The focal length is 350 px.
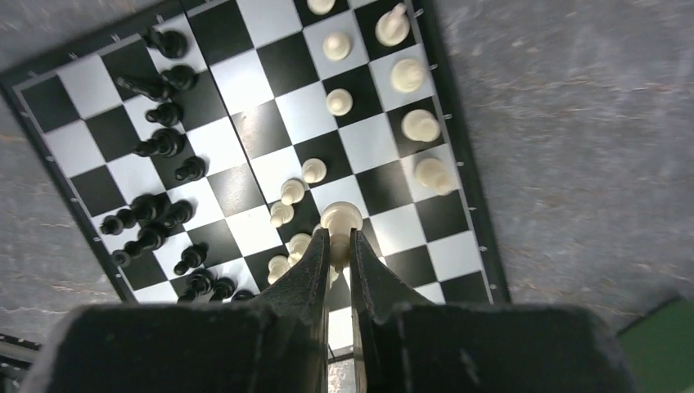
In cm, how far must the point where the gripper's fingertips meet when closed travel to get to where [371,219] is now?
9.6

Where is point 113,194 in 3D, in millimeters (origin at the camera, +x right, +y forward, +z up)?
(-164, 248, 2)

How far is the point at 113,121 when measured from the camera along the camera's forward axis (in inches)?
9.19

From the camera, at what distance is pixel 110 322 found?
0.03 meters

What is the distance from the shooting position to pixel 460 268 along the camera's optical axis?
25.1 centimetres

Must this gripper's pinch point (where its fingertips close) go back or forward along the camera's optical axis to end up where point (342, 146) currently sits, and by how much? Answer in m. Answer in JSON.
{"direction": "forward", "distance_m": 0.081}

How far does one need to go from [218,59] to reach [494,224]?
221mm

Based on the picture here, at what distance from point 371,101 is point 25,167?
0.26 metres

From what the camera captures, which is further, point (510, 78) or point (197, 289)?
point (197, 289)

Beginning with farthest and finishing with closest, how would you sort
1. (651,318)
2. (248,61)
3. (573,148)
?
1. (651,318)
2. (573,148)
3. (248,61)

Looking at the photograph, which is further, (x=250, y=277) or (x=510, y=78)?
(x=250, y=277)

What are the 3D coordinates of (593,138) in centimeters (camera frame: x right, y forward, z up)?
(16.9, 23.7, 4.0)

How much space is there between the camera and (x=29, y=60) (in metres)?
0.23

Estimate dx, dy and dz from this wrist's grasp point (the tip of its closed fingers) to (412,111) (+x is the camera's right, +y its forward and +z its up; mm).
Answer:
(44, 73, 71)

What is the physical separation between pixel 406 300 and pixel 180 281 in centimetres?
23.6

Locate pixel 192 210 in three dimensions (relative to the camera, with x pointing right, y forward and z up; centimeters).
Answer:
(-10.8, 24.8, -1.0)

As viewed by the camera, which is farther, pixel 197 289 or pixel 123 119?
pixel 197 289

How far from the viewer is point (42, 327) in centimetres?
30.5

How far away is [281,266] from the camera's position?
25.3cm

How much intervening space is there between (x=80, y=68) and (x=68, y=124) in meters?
0.04

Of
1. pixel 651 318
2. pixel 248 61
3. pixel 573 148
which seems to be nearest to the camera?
pixel 248 61

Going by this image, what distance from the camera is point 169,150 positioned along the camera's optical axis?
22.8 cm

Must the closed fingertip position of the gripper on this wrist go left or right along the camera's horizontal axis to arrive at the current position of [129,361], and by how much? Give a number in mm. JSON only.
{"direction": "left", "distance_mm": 17}

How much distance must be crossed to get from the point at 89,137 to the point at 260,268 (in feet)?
0.48

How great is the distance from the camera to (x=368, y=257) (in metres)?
0.11

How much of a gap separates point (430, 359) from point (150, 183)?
0.26m

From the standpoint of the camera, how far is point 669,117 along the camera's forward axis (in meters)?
0.23
